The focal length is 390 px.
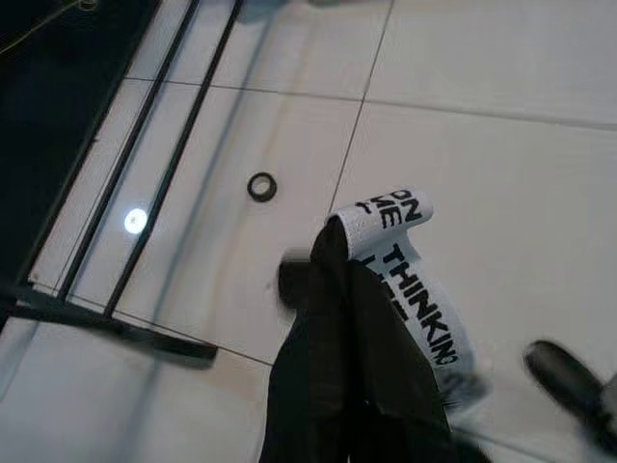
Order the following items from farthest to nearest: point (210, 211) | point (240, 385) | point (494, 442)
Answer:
point (210, 211) → point (240, 385) → point (494, 442)

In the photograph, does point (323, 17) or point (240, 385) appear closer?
point (240, 385)

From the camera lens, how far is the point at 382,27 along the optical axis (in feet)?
2.87

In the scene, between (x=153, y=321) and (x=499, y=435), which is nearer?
(x=499, y=435)

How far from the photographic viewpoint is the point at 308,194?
2.572 ft

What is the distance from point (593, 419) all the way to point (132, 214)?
90.7 centimetres

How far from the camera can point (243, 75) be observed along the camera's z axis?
92.5 cm

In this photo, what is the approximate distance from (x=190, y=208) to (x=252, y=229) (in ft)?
0.51

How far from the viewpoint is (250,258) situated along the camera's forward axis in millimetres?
764

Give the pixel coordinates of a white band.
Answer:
(409, 289)

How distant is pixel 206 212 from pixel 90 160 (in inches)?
14.15

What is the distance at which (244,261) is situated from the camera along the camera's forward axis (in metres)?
0.76

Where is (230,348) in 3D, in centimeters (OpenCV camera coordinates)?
(-15.1, 21.5, 71.4)

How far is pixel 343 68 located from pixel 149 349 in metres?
0.71

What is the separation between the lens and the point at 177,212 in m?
0.84

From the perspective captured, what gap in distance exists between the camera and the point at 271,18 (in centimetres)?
95.6

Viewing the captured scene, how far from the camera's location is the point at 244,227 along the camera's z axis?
0.79 meters

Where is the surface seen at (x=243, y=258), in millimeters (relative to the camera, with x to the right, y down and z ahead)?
(-137, 53, 768)
